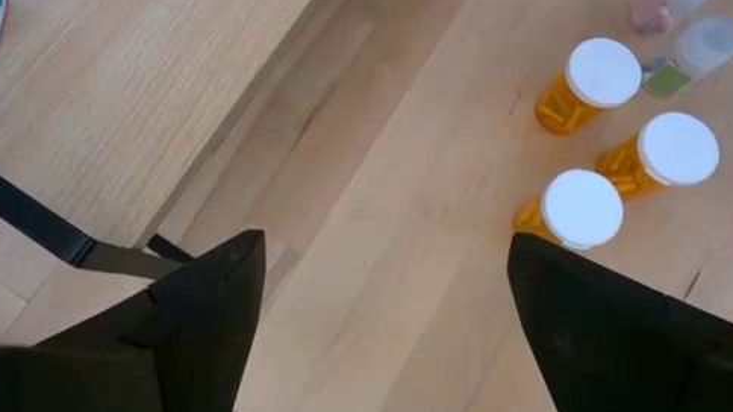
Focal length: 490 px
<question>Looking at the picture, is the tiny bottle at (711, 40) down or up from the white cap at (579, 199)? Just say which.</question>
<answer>up</answer>
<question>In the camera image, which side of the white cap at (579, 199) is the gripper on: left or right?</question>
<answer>left</answer>
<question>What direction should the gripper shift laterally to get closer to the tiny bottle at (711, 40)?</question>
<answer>right</answer>
